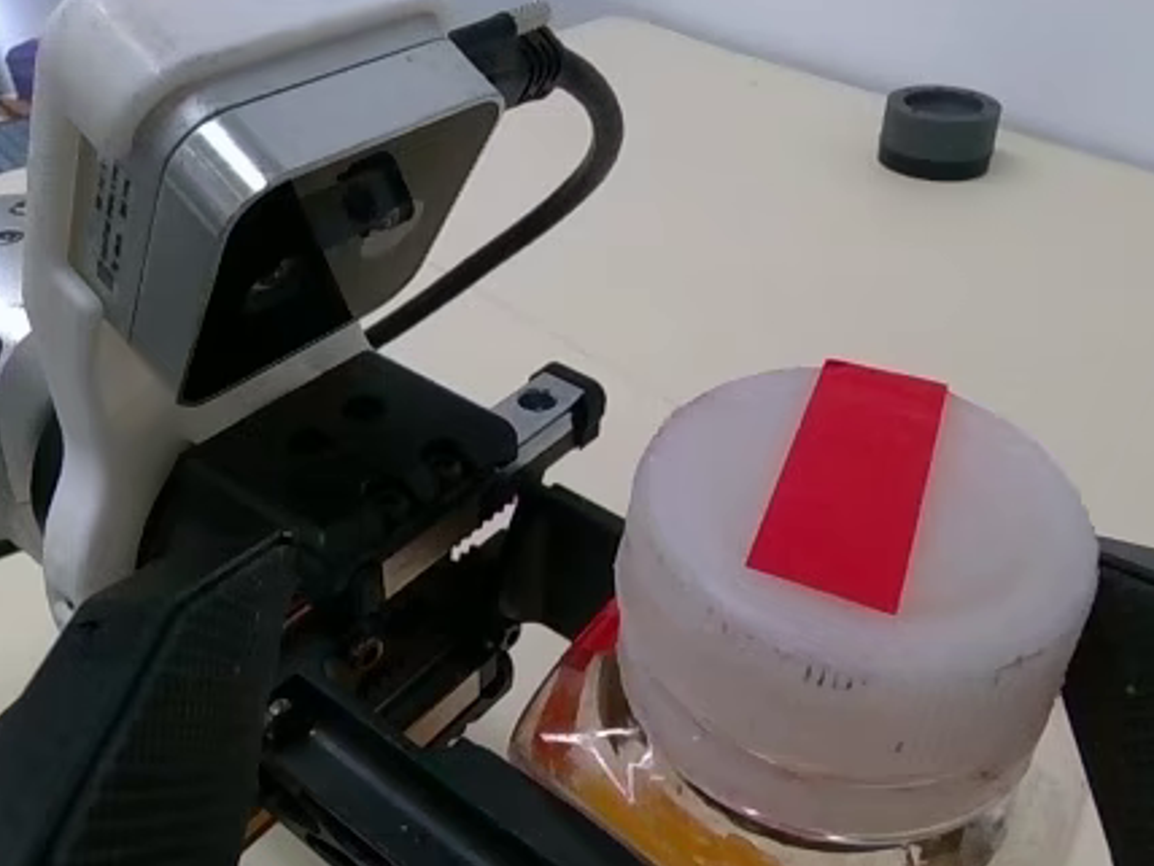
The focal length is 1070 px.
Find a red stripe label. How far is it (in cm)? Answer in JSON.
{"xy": [837, 535], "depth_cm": 8.8}
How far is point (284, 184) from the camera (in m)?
0.111
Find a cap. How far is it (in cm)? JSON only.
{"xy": [829, 718], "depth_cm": 8.3}
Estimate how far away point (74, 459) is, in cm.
14.6
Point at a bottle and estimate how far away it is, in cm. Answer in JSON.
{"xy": [847, 778], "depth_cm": 8.7}
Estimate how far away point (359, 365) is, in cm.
16.7
